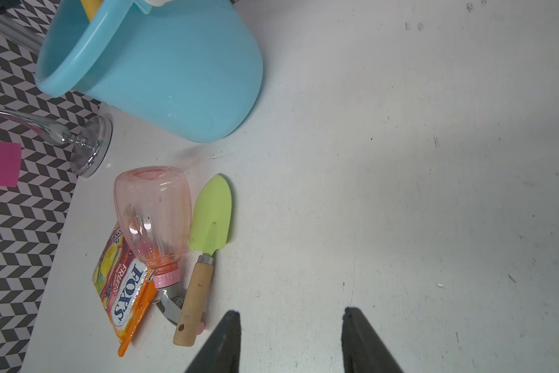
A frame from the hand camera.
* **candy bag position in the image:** (124, 291)
